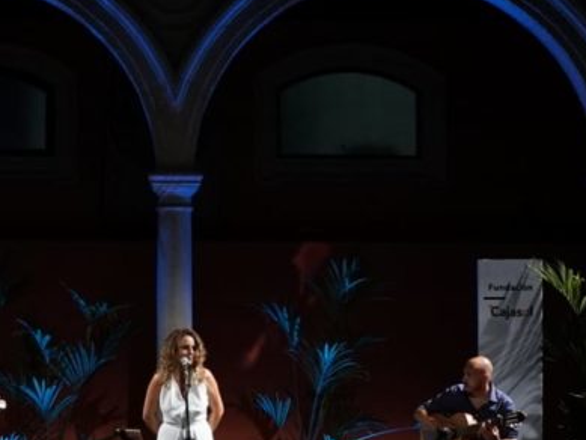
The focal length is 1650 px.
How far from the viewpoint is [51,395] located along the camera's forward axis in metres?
12.8

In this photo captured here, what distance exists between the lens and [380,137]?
14697 mm

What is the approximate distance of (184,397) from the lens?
38.5 feet

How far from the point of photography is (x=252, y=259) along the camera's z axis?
13849 mm

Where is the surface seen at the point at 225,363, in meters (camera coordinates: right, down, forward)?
(-0.56, 1.20, 13.78)

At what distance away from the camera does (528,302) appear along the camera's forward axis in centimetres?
1388

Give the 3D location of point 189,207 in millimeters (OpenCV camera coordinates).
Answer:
(-781, -97, 12449)

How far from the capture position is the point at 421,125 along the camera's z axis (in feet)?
48.2

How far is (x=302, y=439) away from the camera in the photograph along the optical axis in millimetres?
13540

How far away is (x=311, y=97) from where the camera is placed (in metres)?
14.7

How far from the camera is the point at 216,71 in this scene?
481 inches
